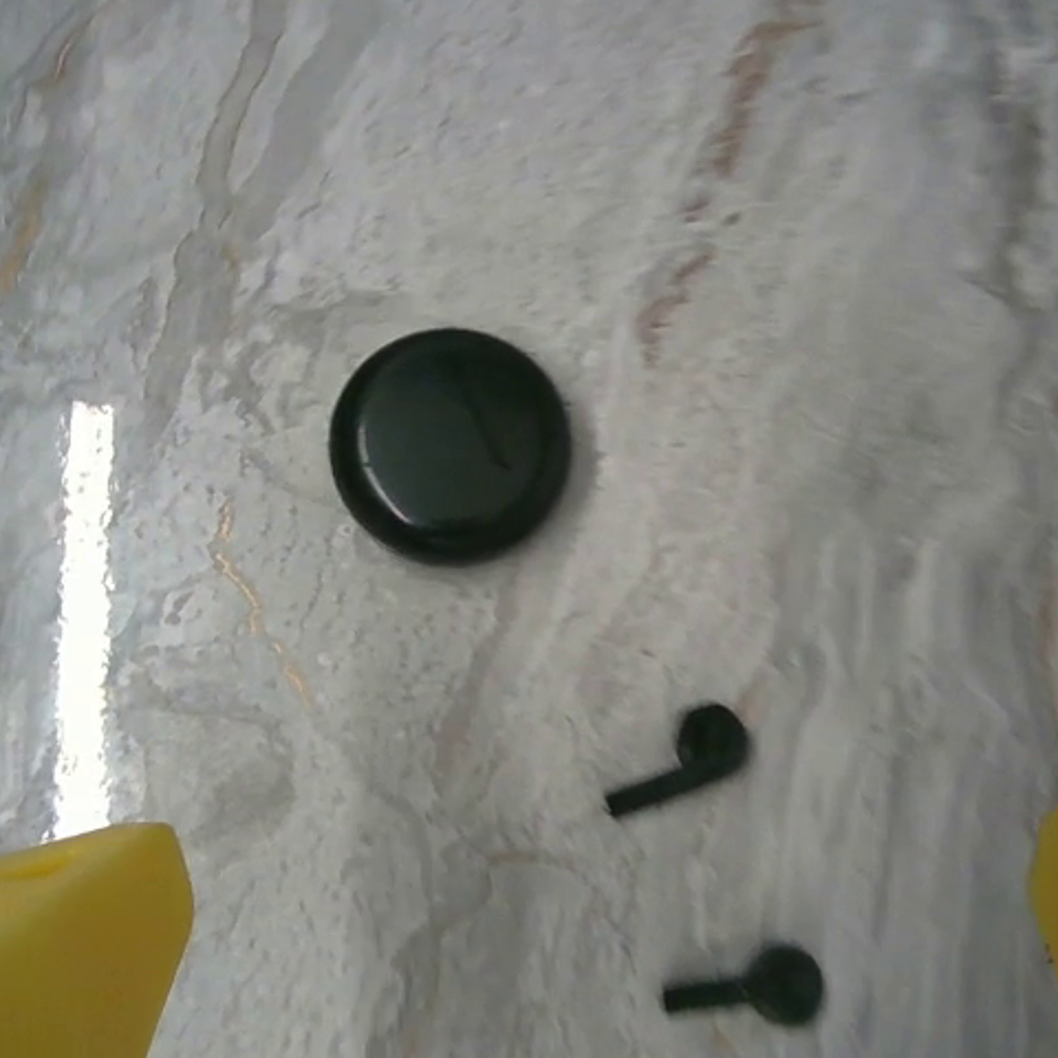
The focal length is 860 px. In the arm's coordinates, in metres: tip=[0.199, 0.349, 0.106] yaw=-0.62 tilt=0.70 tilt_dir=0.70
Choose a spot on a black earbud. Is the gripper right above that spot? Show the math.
Black earbud: pixel (713, 739)
Spot straight below the gripper: (524, 800)
Error right in the image: about 0.038 m
Error up in the image: about 0.011 m
Image right, in the arm's axes = (cos(yaw), sin(yaw)) = (cos(-0.62), sin(-0.62)) = (0.814, -0.581)
Image up, in the arm's axes = (-sin(yaw), cos(yaw)) = (0.581, 0.814)
Move = error right * image right + error up * image up = 0.038 * (0.814, -0.581) + 0.011 * (0.581, 0.814) = (0.037, -0.013) m
Target = tip + move = (0.199, 0.349) + (0.037, -0.013) = (0.236, 0.336) m
Distance to move = sqrt(0.037^2 + (-0.013)^2) = 0.039 m
Lined up (within 0.02 m)? 0.039 >= 0.02, so no
